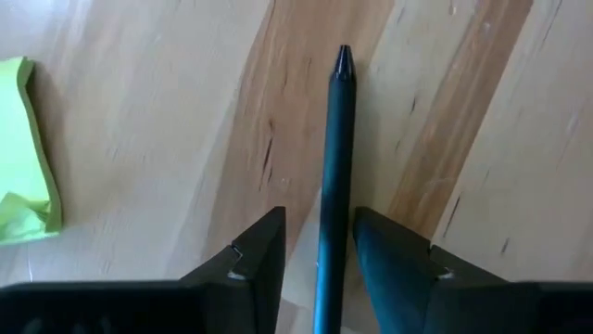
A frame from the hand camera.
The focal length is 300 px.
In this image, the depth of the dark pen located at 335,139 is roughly 0.095 meters.
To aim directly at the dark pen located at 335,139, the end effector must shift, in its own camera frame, up.
